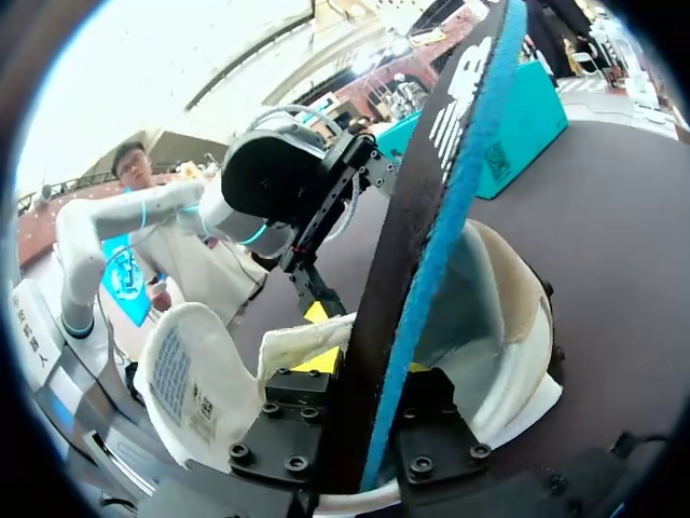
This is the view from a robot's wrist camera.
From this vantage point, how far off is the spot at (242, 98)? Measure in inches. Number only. 176.6
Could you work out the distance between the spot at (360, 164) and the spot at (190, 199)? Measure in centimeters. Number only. 60.1
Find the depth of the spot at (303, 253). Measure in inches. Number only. 7.7
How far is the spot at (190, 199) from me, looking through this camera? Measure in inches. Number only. 19.3
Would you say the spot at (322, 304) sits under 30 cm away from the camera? Yep
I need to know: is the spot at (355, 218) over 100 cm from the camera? Nope
